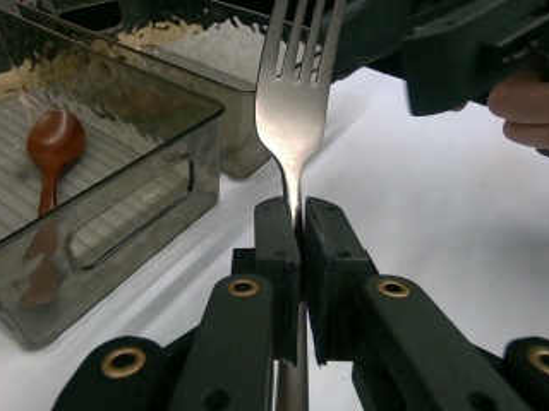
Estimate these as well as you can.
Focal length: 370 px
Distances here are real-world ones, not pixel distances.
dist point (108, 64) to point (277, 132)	20 cm.
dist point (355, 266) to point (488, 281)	22 cm.
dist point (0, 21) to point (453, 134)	44 cm.
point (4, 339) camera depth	18 cm.
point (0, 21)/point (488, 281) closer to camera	Point (488, 281).
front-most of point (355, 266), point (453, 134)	Point (355, 266).
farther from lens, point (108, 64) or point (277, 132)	Point (108, 64).
